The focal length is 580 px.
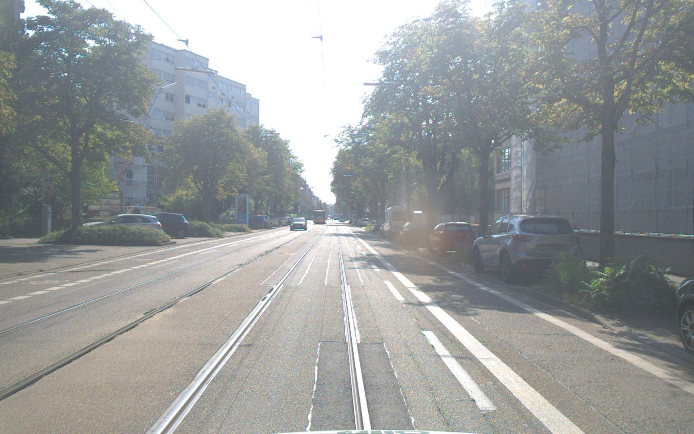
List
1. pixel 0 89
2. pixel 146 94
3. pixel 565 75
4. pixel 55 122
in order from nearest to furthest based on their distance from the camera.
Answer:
1. pixel 565 75
2. pixel 0 89
3. pixel 55 122
4. pixel 146 94

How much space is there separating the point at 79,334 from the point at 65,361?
59.2 inches

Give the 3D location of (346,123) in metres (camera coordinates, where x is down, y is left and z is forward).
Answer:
(-9.07, 0.65, 62.00)

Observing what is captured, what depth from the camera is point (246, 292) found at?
11.6 metres

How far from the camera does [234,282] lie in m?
13.2

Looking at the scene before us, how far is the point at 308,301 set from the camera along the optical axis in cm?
1051

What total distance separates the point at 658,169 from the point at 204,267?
24.4 metres

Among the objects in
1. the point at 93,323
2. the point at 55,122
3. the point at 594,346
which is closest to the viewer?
the point at 594,346

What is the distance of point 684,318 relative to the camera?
741 centimetres

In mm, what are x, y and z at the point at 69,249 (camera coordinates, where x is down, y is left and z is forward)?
(1407, 11629, 24005)

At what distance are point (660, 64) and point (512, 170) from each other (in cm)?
4366

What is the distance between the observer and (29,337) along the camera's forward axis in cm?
706

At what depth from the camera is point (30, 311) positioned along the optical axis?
350 inches

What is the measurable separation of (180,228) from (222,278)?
24.9 meters

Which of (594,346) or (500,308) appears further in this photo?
(500,308)

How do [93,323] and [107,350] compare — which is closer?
[107,350]

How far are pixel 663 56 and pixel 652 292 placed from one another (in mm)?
4167

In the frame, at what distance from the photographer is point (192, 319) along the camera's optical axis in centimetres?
844

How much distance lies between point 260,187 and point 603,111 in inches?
2623

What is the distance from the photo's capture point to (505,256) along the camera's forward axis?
49.1ft

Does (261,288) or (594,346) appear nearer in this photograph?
(594,346)

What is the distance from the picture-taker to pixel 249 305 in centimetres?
994

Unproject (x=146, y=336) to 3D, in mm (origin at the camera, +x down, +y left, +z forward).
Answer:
(1421, 2500, 7074)
